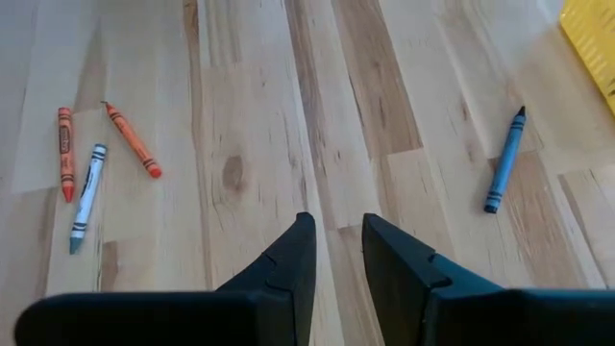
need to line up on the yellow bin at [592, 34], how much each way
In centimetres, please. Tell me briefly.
I'd say 20.0 cm to the right and 7.2 cm up.
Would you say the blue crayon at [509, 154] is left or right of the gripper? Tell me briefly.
I'd say right.
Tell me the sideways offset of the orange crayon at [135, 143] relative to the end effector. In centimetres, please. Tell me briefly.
Close to 16.3 cm to the left.
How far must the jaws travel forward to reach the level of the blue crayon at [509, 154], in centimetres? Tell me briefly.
The blue crayon at [509, 154]: 12.7 cm.
